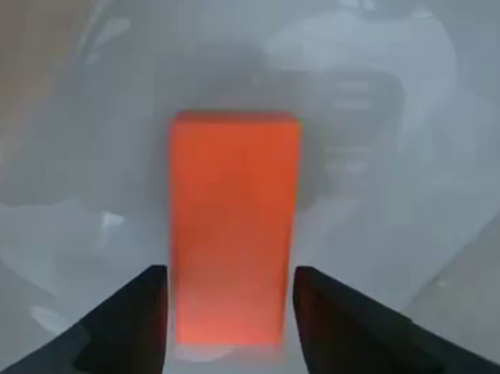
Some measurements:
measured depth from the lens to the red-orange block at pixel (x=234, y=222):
9.6cm.
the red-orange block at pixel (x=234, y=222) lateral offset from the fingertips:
Left by 0.2cm.
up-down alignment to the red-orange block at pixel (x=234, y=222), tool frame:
Up by 1.9cm.
